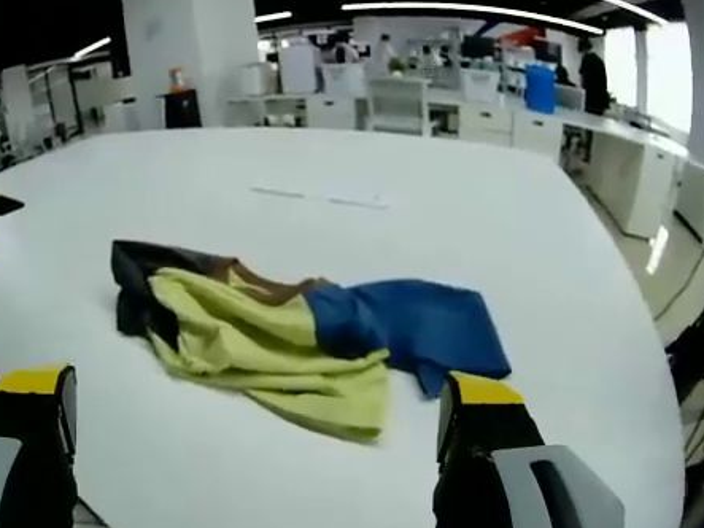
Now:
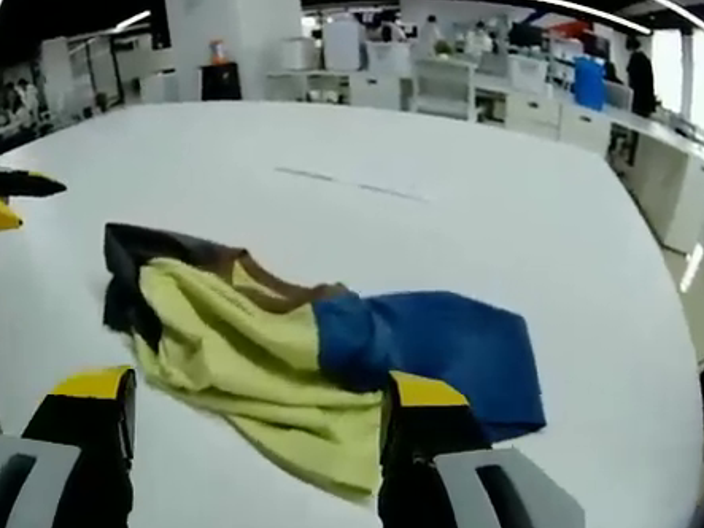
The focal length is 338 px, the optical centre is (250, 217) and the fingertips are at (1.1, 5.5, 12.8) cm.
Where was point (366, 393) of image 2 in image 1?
[357, 359]
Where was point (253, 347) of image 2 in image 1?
[259, 332]
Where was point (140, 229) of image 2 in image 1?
[146, 245]
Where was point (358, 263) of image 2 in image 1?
[334, 263]
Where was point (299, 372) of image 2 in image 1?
[300, 348]
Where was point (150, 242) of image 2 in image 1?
[155, 255]
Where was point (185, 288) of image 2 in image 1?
[192, 291]
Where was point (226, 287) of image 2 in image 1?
[228, 287]
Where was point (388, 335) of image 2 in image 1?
[370, 314]
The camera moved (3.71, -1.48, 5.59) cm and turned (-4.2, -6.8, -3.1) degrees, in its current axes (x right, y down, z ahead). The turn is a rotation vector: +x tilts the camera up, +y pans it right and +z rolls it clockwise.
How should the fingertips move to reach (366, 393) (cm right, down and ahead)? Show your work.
Same point in image 1: (357, 359)
Lens distortion: too large to triangulate
Depth: about 20.8 cm
Right of the camera: about 8.3 cm
Down from the camera: about 12.6 cm
Offset = (right, down, depth) - fingertips = (8.3, 12.6, 20.8) - (1.1, 5.5, 12.8) = (7.2, 7.1, 8.0) cm
Between the fingers? no
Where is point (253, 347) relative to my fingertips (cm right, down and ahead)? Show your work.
Same point in image 1: (259, 332)
Lens distortion: small
With the camera's turn undone = (259, 332) rotated by (4.2, 6.8, 3.1) degrees = (293, 307)
Parallax in x = 293 - 253 = 40 px
Pixels from centre = 293 - 250 = 43 px
Depth = (focal length * move right - pixels from centre * move ahead) / parallax = (338 * 3.71 - 43 * 5.59) / 40 = (1253.98 - 240.37) / 40 = 1013.61 / 40 = 25.3 cm
Right of the camera: about 0.3 cm
Down from the camera: about 10.2 cm
Offset = (right, down, depth) - fingertips = (0.3, 10.2, 25.3) - (1.1, 5.5, 12.8) = (-0.8, 4.7, 12.5) cm
Between the fingers? no
